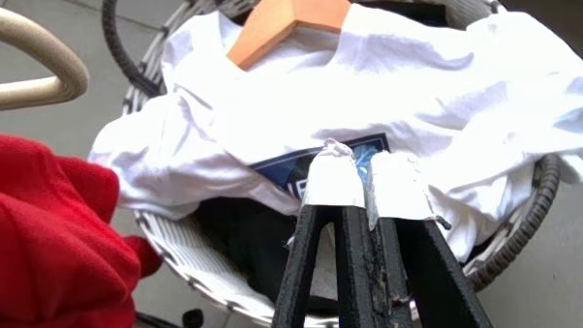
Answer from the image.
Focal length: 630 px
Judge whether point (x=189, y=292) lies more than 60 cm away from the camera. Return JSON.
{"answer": true}
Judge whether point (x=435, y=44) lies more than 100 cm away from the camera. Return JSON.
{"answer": false}
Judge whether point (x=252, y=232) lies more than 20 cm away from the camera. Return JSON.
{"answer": true}
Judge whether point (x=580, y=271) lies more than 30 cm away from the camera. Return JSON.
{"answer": true}
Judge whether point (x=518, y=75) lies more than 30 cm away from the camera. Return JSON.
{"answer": true}
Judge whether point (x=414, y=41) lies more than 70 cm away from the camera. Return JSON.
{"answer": false}
